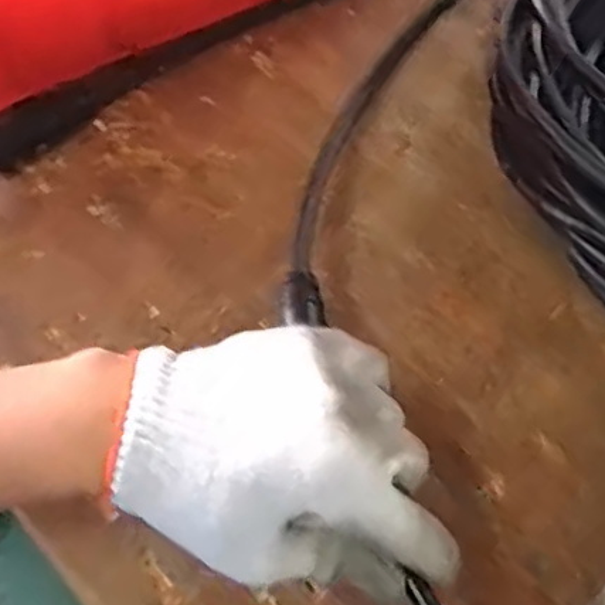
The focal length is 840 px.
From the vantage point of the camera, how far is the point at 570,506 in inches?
17.67

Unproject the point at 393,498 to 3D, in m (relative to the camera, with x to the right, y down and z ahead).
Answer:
(0.037, 0.078, 0.354)

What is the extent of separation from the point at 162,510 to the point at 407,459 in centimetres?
10.4

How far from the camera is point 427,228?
1.684 feet

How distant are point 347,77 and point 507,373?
24.1 cm

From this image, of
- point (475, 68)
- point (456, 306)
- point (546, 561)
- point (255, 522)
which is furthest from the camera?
point (475, 68)

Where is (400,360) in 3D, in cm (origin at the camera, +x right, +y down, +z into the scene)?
(5.6, 3.2, 48.5)

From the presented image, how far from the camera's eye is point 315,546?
1.185ft

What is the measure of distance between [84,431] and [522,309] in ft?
0.861

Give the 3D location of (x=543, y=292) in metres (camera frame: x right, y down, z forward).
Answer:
(0.142, -0.007, 0.495)

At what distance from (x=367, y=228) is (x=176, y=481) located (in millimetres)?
224

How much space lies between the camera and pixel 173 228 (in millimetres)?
518

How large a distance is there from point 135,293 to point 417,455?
205 millimetres

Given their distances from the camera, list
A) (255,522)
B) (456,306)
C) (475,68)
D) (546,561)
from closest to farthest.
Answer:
(255,522) < (546,561) < (456,306) < (475,68)

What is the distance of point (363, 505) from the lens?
347mm

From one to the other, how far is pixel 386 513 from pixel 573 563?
13.7cm

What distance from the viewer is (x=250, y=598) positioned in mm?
428

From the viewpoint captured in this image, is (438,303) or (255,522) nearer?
(255,522)

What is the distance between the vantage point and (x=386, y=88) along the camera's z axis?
556 millimetres

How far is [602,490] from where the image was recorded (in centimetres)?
45.0

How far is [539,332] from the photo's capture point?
48.7cm

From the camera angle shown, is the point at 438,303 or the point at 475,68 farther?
the point at 475,68

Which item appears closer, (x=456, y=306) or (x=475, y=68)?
(x=456, y=306)
